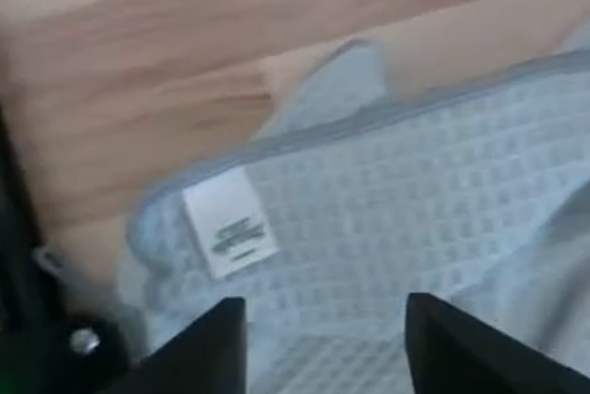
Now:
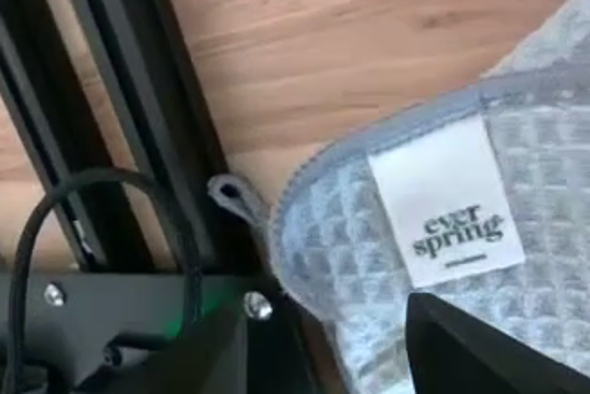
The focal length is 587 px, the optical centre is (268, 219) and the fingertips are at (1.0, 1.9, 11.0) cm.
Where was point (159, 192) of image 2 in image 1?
out of view
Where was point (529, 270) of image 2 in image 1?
[281, 255]
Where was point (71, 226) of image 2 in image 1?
out of view
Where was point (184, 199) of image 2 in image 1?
[12, 267]
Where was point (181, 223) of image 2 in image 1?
[7, 289]
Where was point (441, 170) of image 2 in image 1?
[225, 197]
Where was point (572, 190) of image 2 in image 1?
[301, 202]
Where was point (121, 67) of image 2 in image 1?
out of view
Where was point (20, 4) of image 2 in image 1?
out of view
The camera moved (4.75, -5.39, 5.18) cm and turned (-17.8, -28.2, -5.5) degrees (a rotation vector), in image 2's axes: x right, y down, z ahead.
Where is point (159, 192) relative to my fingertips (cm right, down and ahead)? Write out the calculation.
In image 1: out of view, so can't triangulate
Estimated depth: about 18.6 cm
Right of the camera = (x - centre x) * depth / focal length = (159 - 268) * 18.6 / 587 = -3.5 cm
Down from the camera = (y - centre y) * depth / focal length = (192 - 219) * 18.6 / 587 = -0.9 cm
From the fingertips = (right, down, depth) - fingertips = (-3.5, -0.9, 18.6) - (1.0, 1.9, 11.0) = (-4.5, -2.8, 7.6) cm
If I closed now, would that point be between the fingertips? no
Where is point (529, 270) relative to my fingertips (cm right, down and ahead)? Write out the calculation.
In image 1: (281, 255)
Lens distortion: small
Without the rotation = (281, 255) rotated by (17.8, 28.2, 5.5) degrees = (613, 74)
Shift in y = 74 - 270 = -196 px
Pixels from centre = 74 - 219 = -145 px
Depth = (focal length * move down - pixels from centre * move ahead) / shift = (587 * (-5.39) - (-145) * 5.18) / (-196) = (-3163.93 - (-751.1)) / (-196) = -2412.83 / (-196) = 12.3 cm
Right of the camera = (x - centre x) * depth / focal length = (529 - 268) * 12.3 / 587 = 5.5 cm
Down from the camera = (y - centre y) * depth / focal length = (270 - 219) * 12.3 / 587 = 1.1 cm
From the fingertips = (right, down, depth) - fingertips = (5.5, 1.1, 12.3) - (1.0, 1.9, 11.0) = (4.5, -0.8, 1.3) cm
If I closed now, would that point be between the fingertips? no
